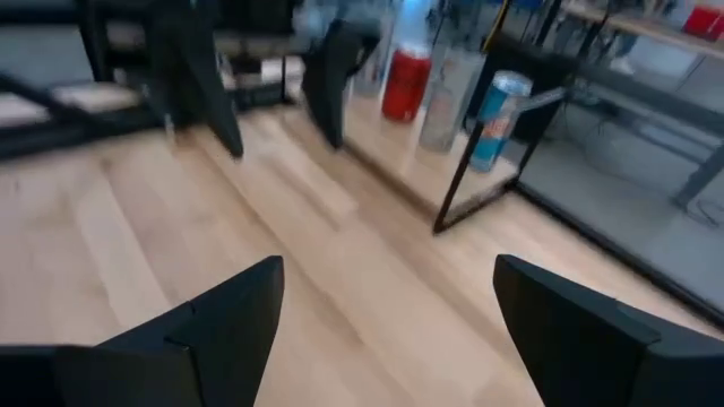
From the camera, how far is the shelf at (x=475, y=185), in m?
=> approximately 0.54 metres
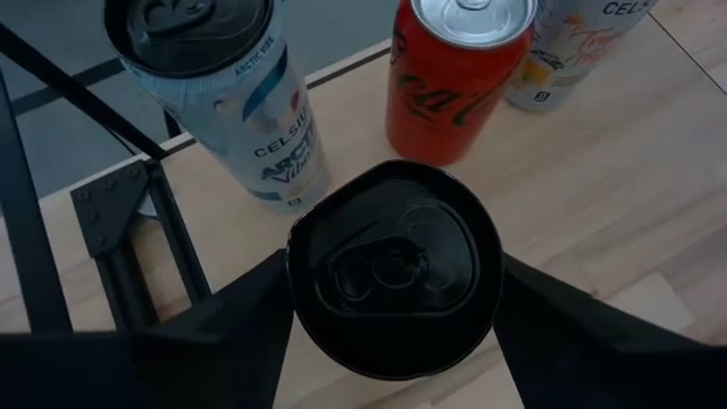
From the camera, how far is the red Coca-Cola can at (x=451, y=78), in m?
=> approximately 0.16 metres
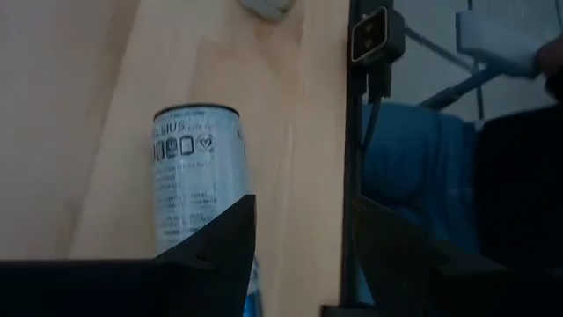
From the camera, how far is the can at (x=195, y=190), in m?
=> approximately 0.15 metres
